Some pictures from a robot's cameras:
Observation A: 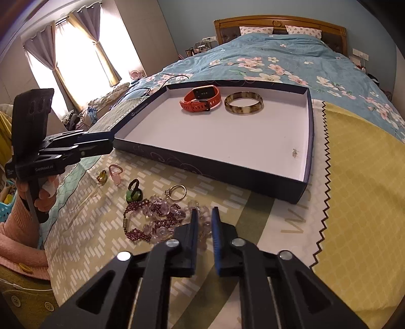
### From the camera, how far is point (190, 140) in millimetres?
202 millimeters

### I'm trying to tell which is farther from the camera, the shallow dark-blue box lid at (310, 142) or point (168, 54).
point (168, 54)

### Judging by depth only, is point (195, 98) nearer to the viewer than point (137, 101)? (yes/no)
yes

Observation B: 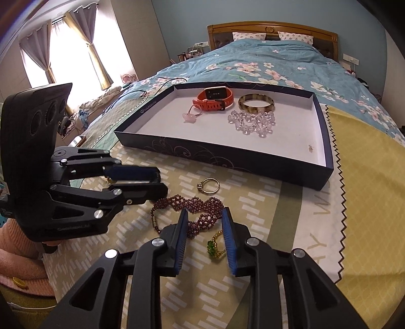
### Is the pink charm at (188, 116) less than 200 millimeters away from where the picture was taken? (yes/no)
no

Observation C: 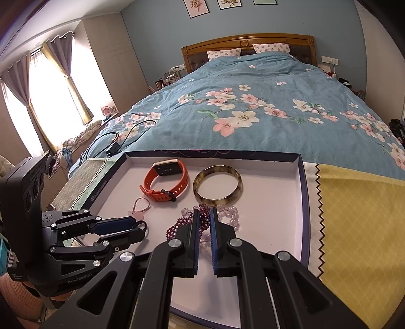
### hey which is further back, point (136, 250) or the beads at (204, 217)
point (136, 250)

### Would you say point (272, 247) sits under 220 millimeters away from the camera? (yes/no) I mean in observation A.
yes

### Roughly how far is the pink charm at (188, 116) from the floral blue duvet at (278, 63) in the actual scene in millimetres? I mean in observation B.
875 millimeters

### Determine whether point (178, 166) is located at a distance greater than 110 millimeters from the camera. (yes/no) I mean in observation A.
yes

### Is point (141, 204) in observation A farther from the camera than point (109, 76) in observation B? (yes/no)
no

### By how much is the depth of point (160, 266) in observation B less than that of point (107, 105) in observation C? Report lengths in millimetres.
1946 millimeters

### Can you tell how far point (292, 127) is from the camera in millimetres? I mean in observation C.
377 millimeters

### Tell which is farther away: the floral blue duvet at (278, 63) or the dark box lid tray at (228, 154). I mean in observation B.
the floral blue duvet

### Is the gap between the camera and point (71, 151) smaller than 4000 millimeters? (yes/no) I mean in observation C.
yes

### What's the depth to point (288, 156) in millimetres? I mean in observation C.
170 millimeters

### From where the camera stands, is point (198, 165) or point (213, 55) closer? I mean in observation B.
point (198, 165)

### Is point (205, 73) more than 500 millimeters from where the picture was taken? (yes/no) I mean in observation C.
yes

